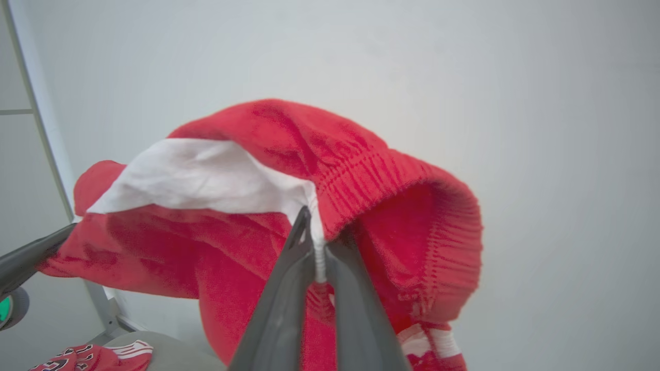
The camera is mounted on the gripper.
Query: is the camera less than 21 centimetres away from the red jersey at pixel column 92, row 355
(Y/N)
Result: N
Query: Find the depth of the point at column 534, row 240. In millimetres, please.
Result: 283
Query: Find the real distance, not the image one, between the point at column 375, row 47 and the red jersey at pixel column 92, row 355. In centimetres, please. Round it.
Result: 64
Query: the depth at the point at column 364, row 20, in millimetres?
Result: 275
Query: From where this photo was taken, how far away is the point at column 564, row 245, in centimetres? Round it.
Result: 27
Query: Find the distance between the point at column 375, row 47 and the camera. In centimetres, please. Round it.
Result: 28
